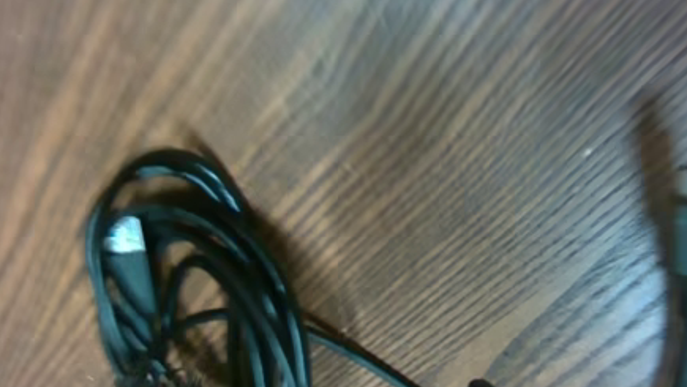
the coil at 228,297 distance from the spot at 536,277:
10 cm.
the coil at 228,297 distance to camera:
17 cm.
depth of the spot at 280,141:
16 cm.
estimated 3D distance, the spot at 280,141 to the spot at 38,244:
13 cm.
depth to the spot at 536,277:
15 cm.
the spot at 247,95 depth from viewpoint:
15 cm.
the spot at 38,244 depth (from camera):
21 cm.
